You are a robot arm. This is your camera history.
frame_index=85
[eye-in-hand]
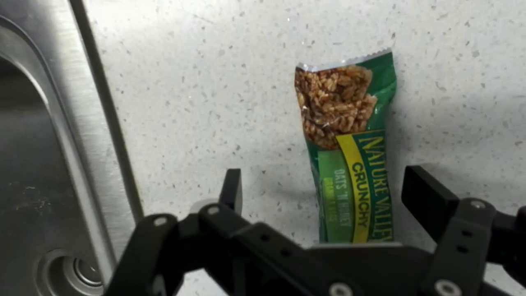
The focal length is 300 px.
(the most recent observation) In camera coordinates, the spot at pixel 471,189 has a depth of 6.6 inches.
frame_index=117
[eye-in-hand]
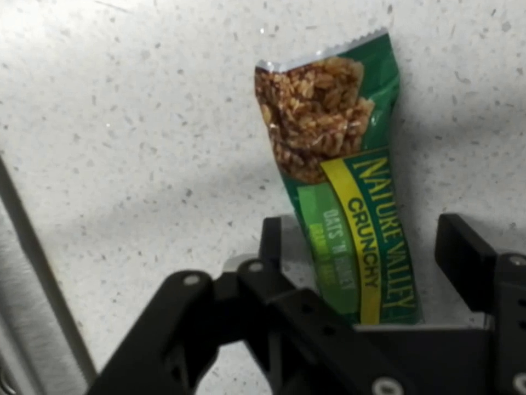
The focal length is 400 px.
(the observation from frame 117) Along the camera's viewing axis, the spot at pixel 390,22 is 5.5 inches out.
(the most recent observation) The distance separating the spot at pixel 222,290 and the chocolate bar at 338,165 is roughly 2.2 inches.
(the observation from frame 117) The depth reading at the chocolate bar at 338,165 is 5.4 inches.
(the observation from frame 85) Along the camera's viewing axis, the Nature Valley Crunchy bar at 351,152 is 5.9 inches out.
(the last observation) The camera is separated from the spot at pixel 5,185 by 7.0 inches.
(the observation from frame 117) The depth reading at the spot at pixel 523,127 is 5.7 inches.
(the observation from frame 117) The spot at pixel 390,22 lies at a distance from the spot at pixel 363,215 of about 2.8 inches.
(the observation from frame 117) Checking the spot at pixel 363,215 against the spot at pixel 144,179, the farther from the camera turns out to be the spot at pixel 144,179.
